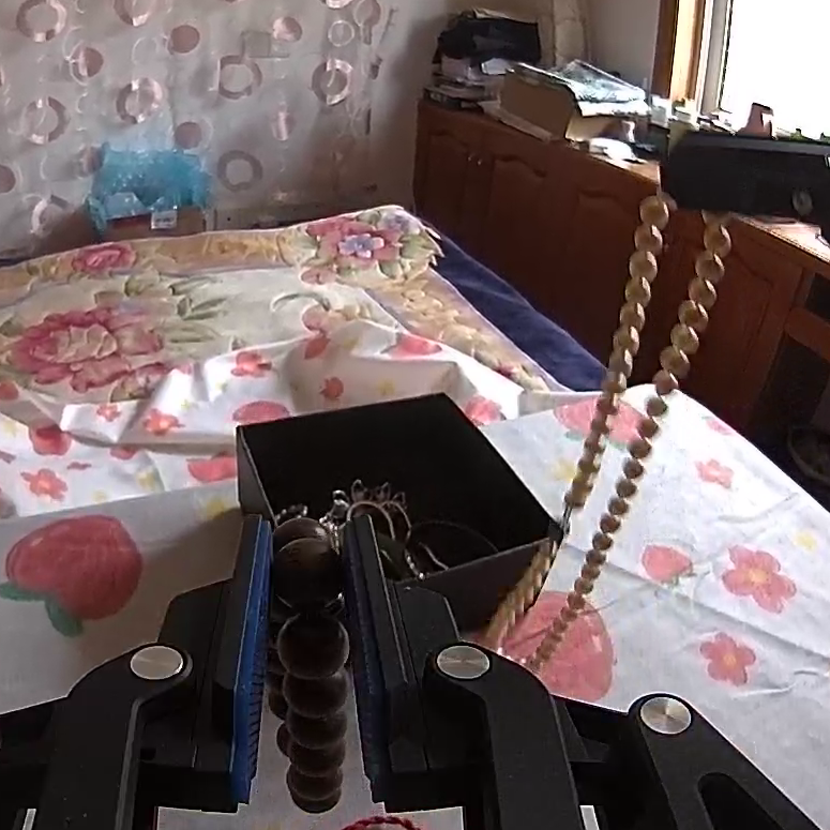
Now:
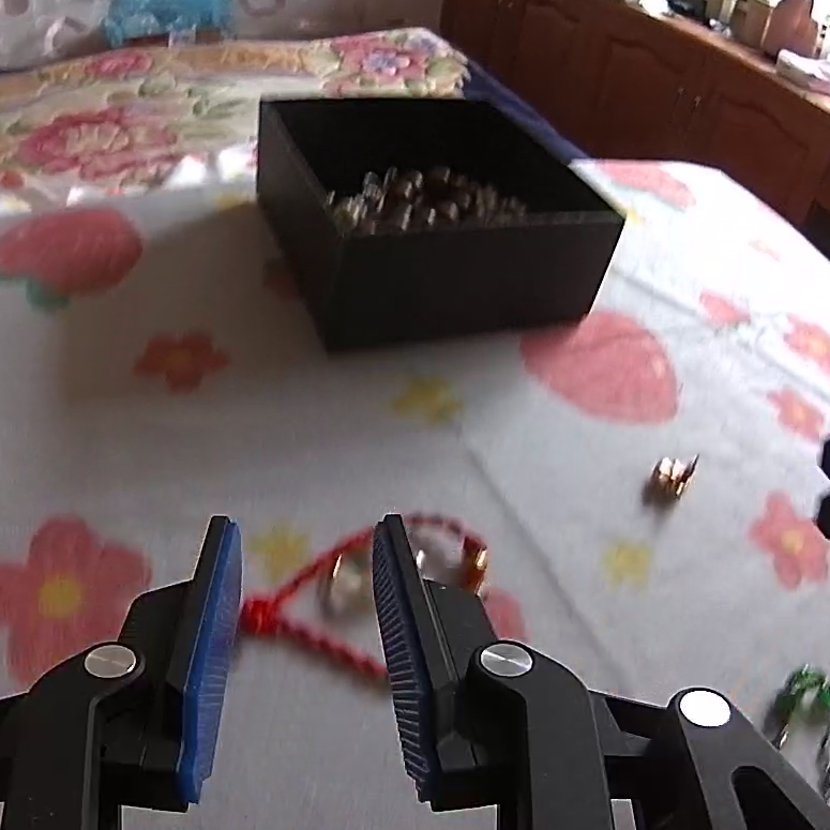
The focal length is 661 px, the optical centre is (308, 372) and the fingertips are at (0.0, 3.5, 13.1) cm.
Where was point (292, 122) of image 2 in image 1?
[259, 450]
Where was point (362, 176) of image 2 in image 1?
[331, 493]
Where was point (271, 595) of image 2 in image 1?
out of view
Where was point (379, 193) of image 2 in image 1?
[347, 509]
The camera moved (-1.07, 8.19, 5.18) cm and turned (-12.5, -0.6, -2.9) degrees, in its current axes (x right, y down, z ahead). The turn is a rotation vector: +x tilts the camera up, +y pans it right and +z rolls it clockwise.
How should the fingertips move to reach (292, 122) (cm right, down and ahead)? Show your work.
Same point in image 1: (259, 450)
Lens distortion: too large to triangulate
Estimated depth ≈ 30.4 cm
Right of the camera ≈ -0.8 cm
Down from the camera ≈ -12.1 cm
From the fingertips = (right, down, depth) - fingertips = (-0.8, -12.1, 30.4) - (0.0, 3.5, 13.1) = (-0.8, -15.6, 17.3) cm
Between the fingers? no
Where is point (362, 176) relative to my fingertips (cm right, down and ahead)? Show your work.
Same point in image 1: (331, 493)
Lens distortion: small
Without the rotation = (331, 493) rotated by (12.5, 0.6, 2.9) degrees = (335, 349)
Parallax in y = 349 - 176 = 173 px
Pixels from centre = 349 - 372 = -23 px
Depth = (focal length * move down - pixels from centre * move ahead) / parallax = (661 * 8.19 - (-23) * 5.18) / 173 = (5413.59 - (-119.14)) / 173 = 5532.73 / 173 = 32.0 cm
Right of the camera ≈ 2.7 cm
Down from the camera ≈ -9.8 cm
From the fingertips = (right, down, depth) - fingertips = (2.7, -9.8, 32.0) - (0.0, 3.5, 13.1) = (2.7, -13.3, 18.9) cm
Between the fingers? no
